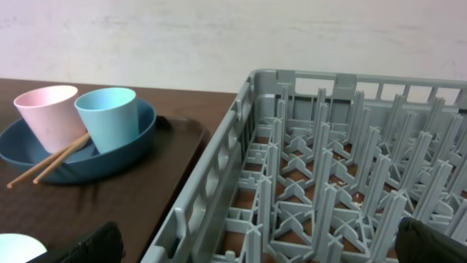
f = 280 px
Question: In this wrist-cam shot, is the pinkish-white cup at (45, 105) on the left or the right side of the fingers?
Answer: left

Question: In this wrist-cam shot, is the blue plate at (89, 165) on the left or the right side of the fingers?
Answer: left

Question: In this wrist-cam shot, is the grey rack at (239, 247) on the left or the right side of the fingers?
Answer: left

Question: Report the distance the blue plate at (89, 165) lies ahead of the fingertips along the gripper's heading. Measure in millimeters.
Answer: 220 mm

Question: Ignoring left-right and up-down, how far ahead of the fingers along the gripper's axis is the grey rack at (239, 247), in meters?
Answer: 0.137 m

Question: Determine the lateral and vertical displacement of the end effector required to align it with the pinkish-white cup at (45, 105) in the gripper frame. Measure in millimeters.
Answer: left 265 mm; down 33 mm

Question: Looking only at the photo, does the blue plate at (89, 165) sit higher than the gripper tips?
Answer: yes

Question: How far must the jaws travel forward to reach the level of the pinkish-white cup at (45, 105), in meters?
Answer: 0.265 m

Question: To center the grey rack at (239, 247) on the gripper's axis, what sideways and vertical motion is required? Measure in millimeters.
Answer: left 14 mm; down 139 mm

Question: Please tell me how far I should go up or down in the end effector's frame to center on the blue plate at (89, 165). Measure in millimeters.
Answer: down 94 mm

